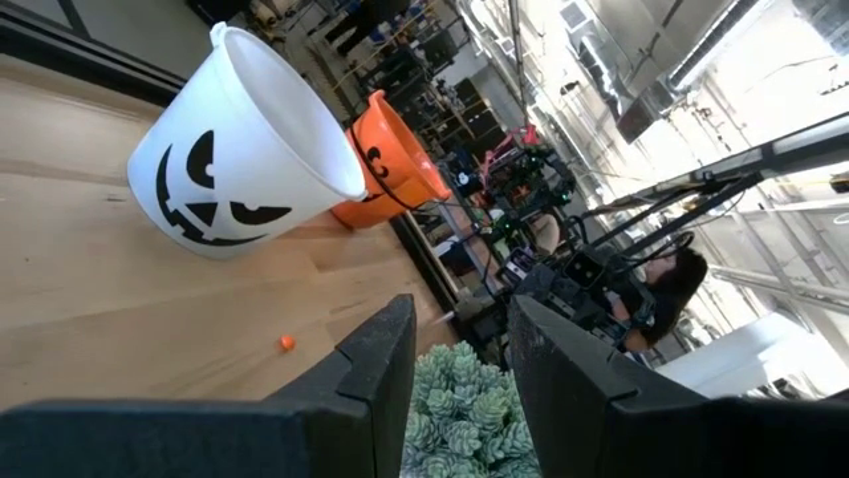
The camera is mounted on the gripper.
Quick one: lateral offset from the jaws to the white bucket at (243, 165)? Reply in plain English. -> For the fingers to line up with the white bucket at (243, 165), the hand should shift 12.7 cm left.
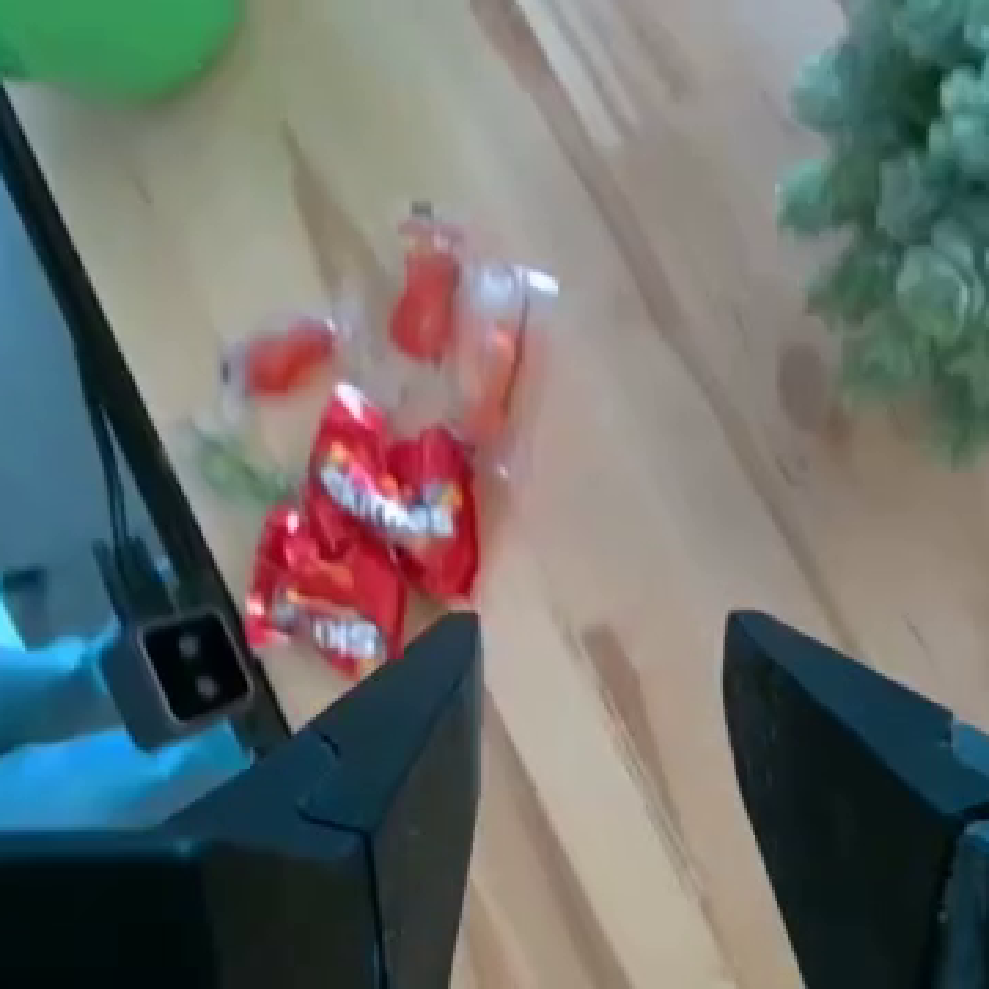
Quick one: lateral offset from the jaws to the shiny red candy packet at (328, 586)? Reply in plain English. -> For the fingers to line up with the shiny red candy packet at (328, 586), the hand should shift 8.9 cm left.
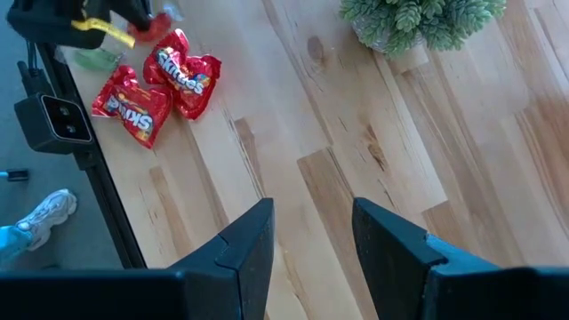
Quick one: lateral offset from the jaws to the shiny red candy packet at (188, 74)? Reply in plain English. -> For the fingers to line up with the shiny red candy packet at (188, 74), the hand should shift 11.3 cm left.
